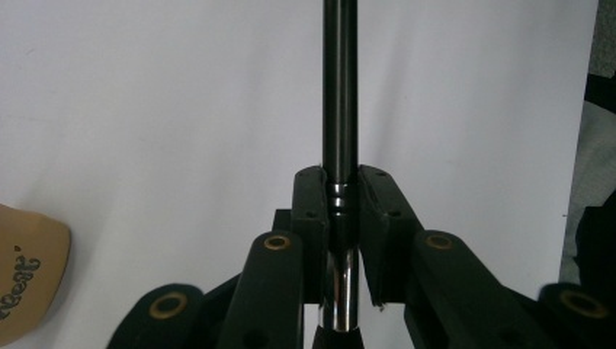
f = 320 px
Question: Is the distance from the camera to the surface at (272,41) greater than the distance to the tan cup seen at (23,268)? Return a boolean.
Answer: true

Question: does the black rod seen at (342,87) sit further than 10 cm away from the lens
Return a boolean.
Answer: false

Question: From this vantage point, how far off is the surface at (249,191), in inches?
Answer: Close to 8.2 in.

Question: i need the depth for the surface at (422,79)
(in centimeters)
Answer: I'd say 21.7 cm.

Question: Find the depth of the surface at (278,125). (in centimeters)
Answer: Roughly 21.8 cm from the viewpoint.

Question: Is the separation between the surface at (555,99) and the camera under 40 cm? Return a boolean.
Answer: true

